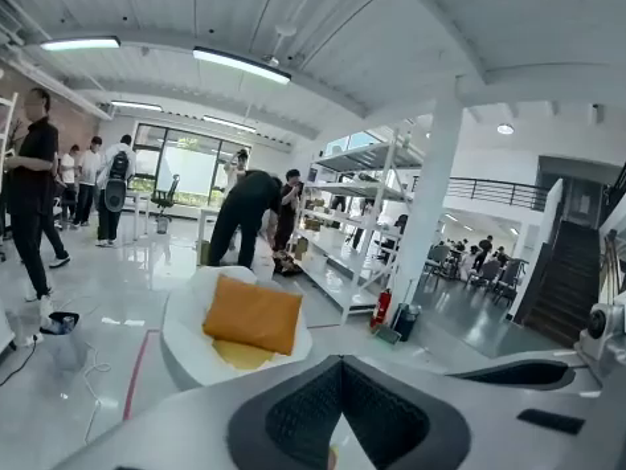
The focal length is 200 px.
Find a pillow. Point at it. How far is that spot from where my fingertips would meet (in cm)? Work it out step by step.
Where the fingertips would meet: at (352, 351), depth ≈ 11.0 cm
Pillow: at (252, 313), depth ≈ 105.7 cm
Forward = object depth − fingertip depth = 105.7 − 11.0 = 94.7 cm
Right of the fingertips ≈ -49.6 cm
Down from the fingertips ≈ 24.7 cm
Total distance = √(forward² + right² + down²) = √(94.7² + (-49.6)² + 24.7²) = 109.7 cm
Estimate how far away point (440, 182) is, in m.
1.84
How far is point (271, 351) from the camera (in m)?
1.05
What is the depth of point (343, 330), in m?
1.90
